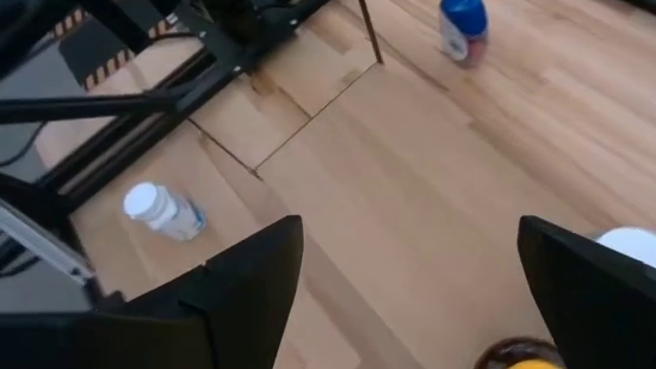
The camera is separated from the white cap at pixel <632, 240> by 0.230 m.
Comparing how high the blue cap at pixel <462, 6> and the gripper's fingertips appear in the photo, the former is higher.
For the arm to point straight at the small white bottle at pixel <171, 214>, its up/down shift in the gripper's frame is 0.143 m down.
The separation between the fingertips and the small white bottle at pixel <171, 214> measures 0.397 m.
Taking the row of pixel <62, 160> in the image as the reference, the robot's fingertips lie below it.
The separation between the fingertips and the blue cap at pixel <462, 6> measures 0.380 m.
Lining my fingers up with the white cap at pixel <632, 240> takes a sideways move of 0.140 m to the right.
